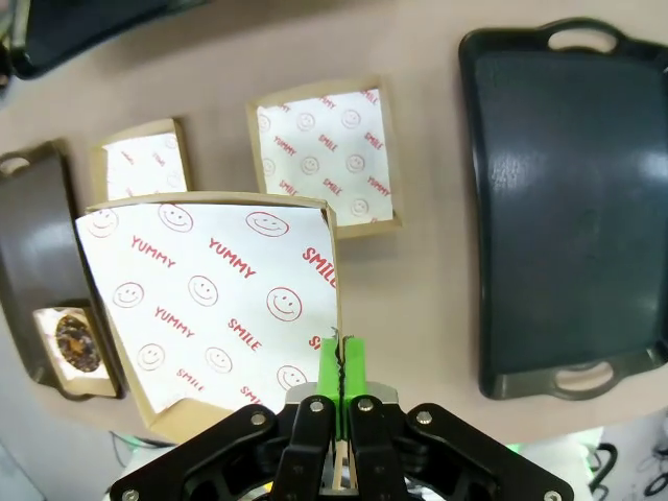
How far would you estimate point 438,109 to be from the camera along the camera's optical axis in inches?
13.27

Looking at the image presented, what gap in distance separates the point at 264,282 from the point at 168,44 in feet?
1.172

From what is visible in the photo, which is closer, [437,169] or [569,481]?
[437,169]

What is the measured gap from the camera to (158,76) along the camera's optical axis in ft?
1.197

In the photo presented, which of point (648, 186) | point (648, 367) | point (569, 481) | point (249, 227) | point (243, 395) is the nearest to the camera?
point (249, 227)

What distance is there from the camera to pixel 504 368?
1.306 feet

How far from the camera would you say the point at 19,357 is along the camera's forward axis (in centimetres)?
56.0

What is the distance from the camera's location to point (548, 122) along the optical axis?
1.040ft

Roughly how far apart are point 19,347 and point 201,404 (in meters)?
0.609

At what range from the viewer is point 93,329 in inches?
17.63

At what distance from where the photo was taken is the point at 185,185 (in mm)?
389

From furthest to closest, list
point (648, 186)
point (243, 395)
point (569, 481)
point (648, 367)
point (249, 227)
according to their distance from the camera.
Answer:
point (569, 481) > point (648, 367) > point (648, 186) > point (243, 395) > point (249, 227)

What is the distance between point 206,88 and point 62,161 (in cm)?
23.8

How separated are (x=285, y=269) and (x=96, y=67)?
43.5cm

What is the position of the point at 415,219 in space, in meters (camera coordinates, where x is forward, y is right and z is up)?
(0.372, 0.081, 0.040)

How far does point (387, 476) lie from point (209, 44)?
1.373ft

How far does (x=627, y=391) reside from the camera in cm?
39.1

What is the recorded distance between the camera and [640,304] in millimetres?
350

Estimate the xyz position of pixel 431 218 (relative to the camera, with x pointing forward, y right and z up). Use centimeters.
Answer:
(37.0, 9.7, 4.1)

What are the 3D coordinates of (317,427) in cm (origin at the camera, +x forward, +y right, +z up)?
(9.4, -0.5, -4.5)

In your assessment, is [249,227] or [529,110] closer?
[249,227]

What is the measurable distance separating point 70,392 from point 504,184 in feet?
2.303

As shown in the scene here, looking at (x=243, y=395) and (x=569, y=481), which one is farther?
(x=569, y=481)
